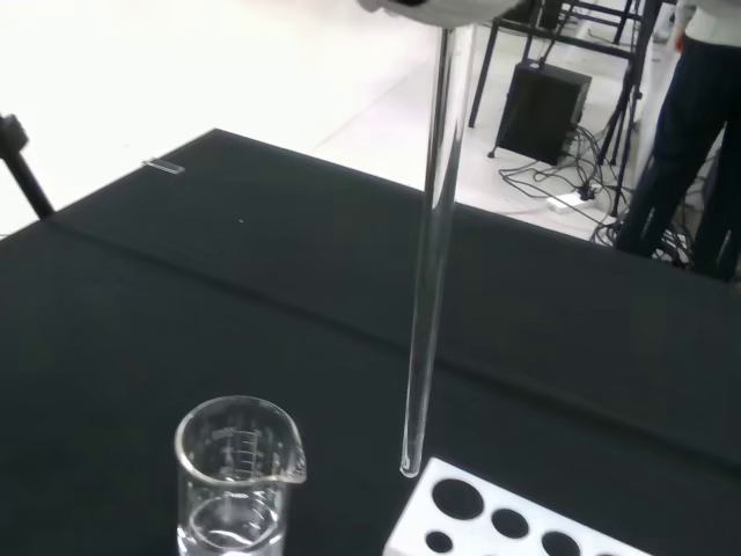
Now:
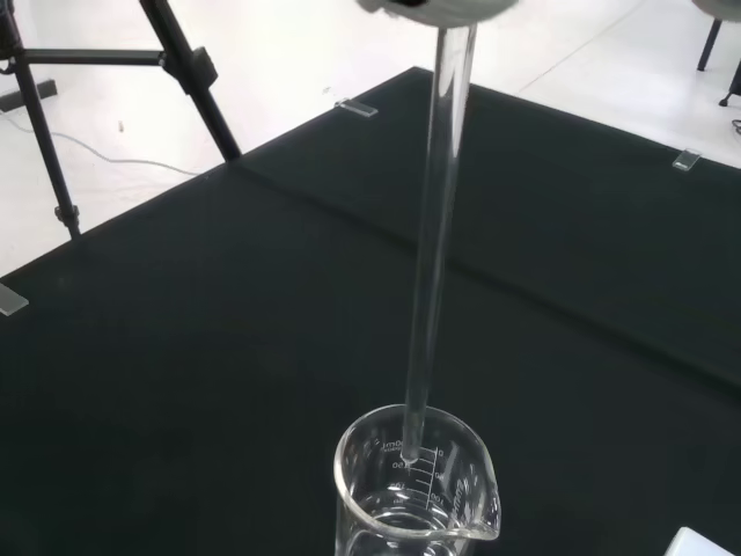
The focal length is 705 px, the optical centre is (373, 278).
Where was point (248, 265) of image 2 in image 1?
[73, 311]
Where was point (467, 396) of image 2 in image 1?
[280, 401]
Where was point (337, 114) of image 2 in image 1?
[145, 172]
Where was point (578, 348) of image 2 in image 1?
[367, 355]
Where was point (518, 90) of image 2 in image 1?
[314, 146]
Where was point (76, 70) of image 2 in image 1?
out of view
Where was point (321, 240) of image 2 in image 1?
[141, 284]
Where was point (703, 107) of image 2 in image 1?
[475, 159]
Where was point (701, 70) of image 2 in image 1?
[471, 126]
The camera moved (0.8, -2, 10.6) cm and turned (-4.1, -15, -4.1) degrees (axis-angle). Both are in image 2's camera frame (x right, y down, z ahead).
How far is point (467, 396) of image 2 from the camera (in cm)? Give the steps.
In image 1: (280, 401)
Lens distortion: small
Corrected for the turn = (280, 401) rotated by (4.1, 15, 4.1) degrees = (459, 349)
Disparity in y = 349 − 396 = -47 px
Pixels from centre = 349 − 278 = 71 px
Depth = (focal length × move down − pixels from centre × move ahead) / disparity = (705 × (-2) − 71 × 10.6) / (-47) = (-1410 − 752.6) / (-47) = -2162.6 / (-47) = 46.0 cm
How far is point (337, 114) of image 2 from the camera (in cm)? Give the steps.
In image 1: (145, 172)
Lens distortion: small
Corrected for the turn = (145, 172) rotated by (4.1, 15, 4.1) degrees = (345, 117)
Disparity in x = 345 − 337 = 8 px, too small to triangulate
Depth by eye ≈ 79.2 cm
